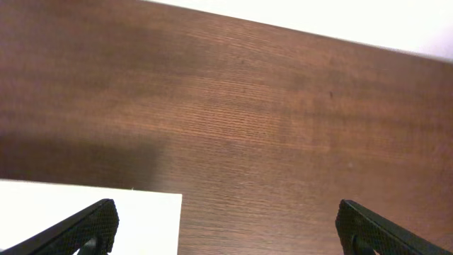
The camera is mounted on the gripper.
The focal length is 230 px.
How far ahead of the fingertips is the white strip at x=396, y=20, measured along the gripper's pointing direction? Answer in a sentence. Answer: Projected onto the approach axis, the distance from the fingertips to the white strip at x=396, y=20 comes to 20.7 cm.
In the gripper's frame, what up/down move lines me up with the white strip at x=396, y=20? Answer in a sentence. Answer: The up/down move of the end effector in its own frame that lines it up with the white strip at x=396, y=20 is 7.3 cm up.
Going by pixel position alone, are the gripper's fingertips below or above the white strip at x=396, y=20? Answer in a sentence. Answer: The gripper's fingertips appear below the white strip at x=396, y=20 in the picture.
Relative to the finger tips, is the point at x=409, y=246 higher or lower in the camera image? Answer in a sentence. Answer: In the camera image, the point at x=409, y=246 appears lower than the finger tips.
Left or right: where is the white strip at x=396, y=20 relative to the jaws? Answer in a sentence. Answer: With respect to the fingers, the white strip at x=396, y=20 is located on the right.
